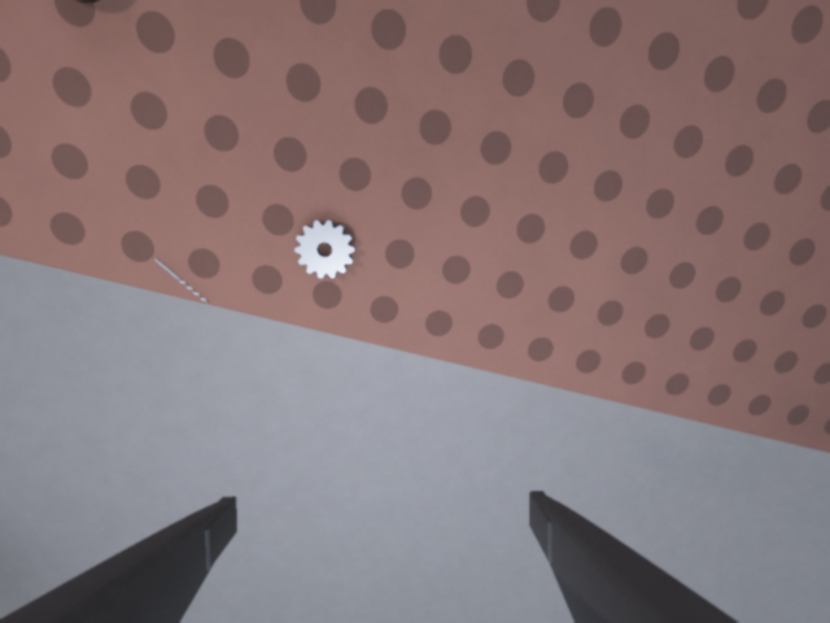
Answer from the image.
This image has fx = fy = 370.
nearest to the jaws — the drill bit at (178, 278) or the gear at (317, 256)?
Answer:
the gear
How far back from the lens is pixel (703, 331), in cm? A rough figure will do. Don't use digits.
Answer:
forty centimetres
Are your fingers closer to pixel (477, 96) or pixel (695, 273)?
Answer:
pixel (477, 96)
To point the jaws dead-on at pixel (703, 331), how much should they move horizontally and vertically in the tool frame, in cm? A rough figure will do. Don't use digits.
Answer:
right by thirty-two centimetres; up by four centimetres
